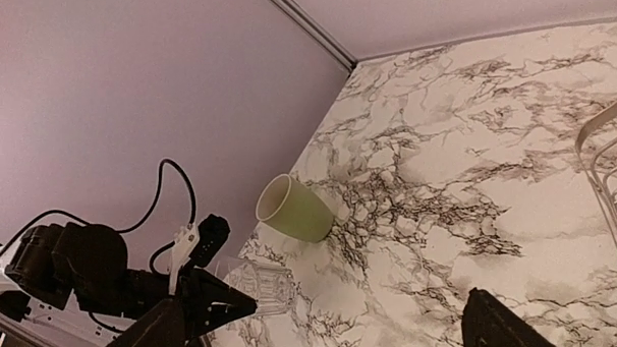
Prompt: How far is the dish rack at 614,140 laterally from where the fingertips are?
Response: right 293 millimetres

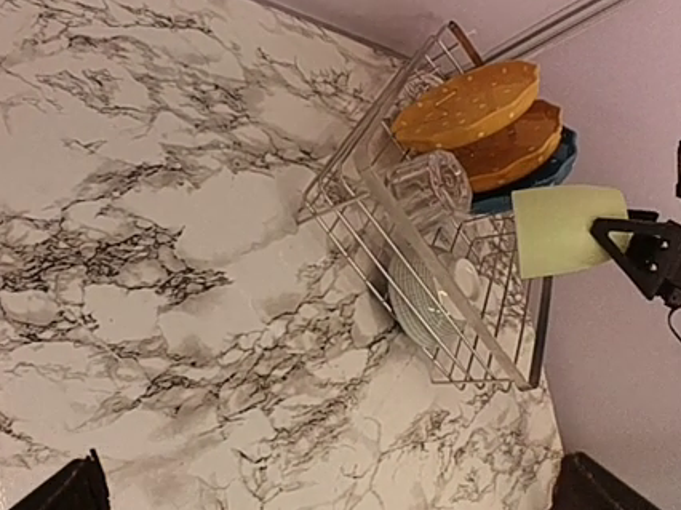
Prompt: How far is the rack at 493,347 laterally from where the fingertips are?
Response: right 153 millimetres

